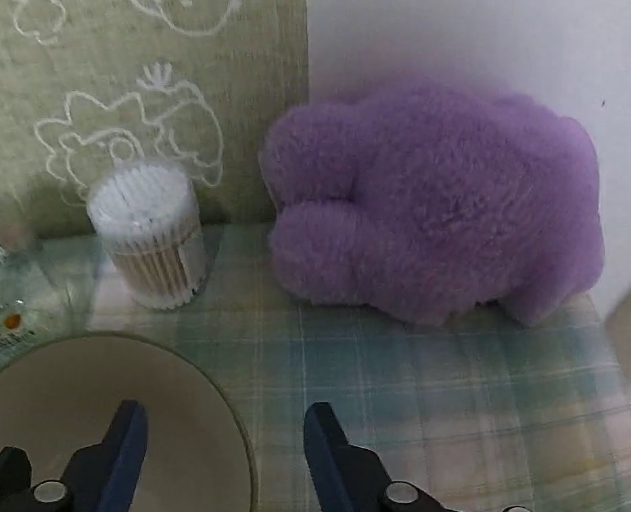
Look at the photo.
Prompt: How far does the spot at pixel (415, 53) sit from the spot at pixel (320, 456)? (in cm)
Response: ~21.3 cm.

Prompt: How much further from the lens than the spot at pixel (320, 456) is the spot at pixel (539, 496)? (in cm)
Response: ~7.2 cm.

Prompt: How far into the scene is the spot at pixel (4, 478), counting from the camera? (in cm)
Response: ~7.6 cm.

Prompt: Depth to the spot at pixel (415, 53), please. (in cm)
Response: ~21.6 cm.

